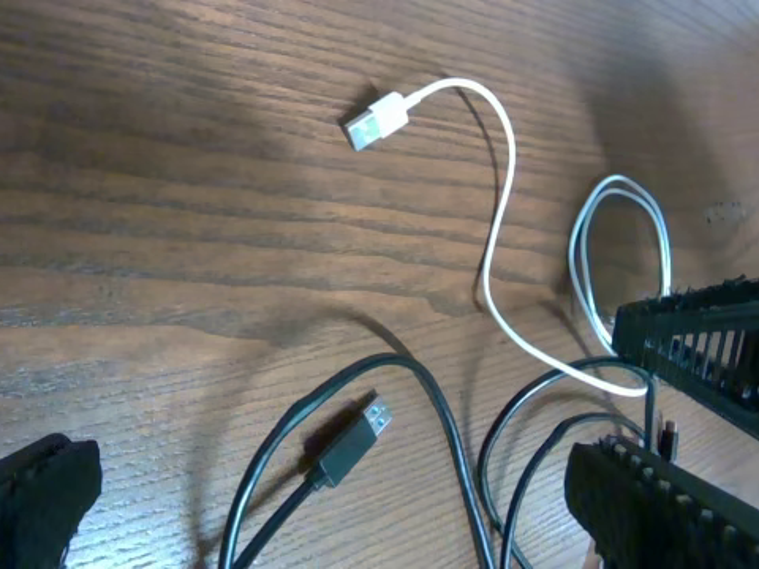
Lateral shift needed to align the end effector with the black USB plug @ column 354, row 441?
=> 0.3 in to the right
How far is the black USB plug @ column 354, row 441 in front of your fingers, counting only the gripper's forward direction?
A. 0.9 in
B. 2.1 in
C. 3.1 in
D. 1.4 in
=> C. 3.1 in
